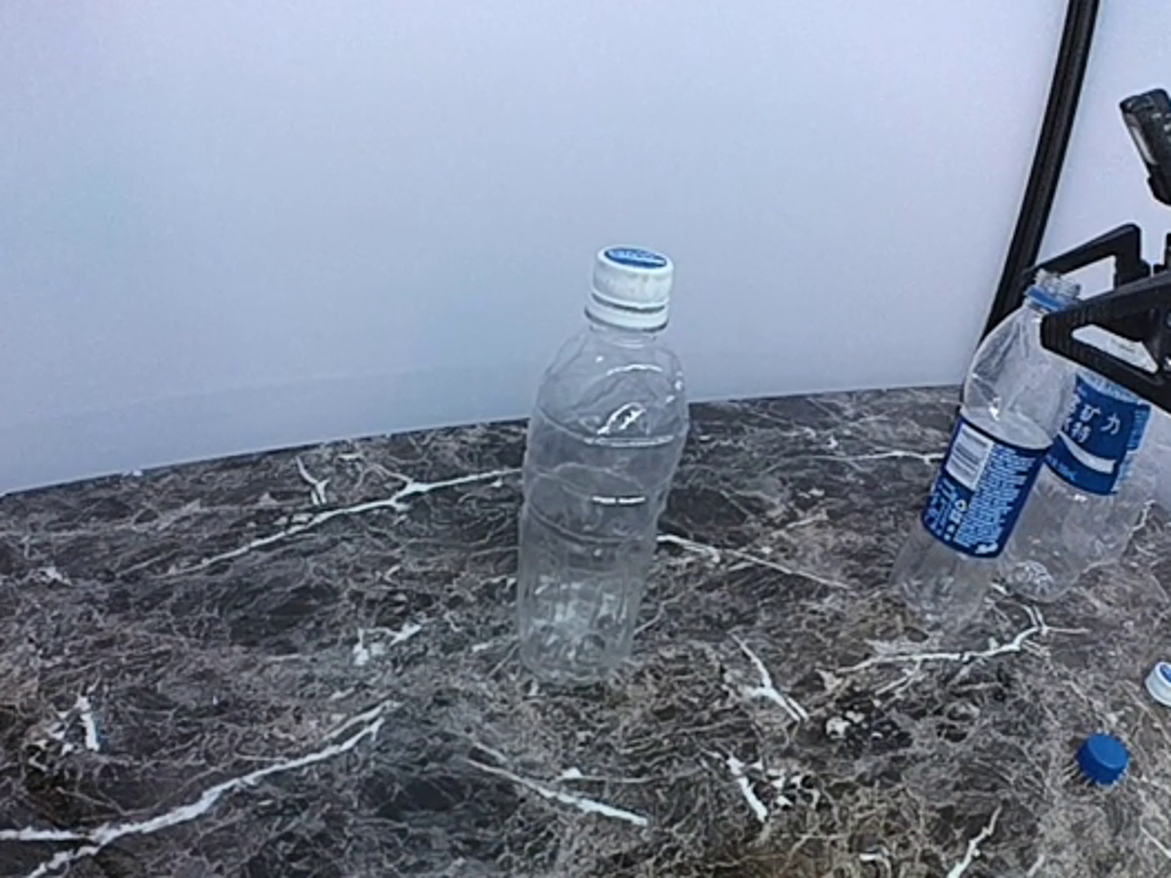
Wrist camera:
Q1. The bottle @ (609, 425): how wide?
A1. Roughly 60 mm.

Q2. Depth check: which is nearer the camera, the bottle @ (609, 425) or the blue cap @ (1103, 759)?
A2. The bottle.

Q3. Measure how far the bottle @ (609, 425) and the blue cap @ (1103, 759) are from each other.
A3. Roughly 334 mm.

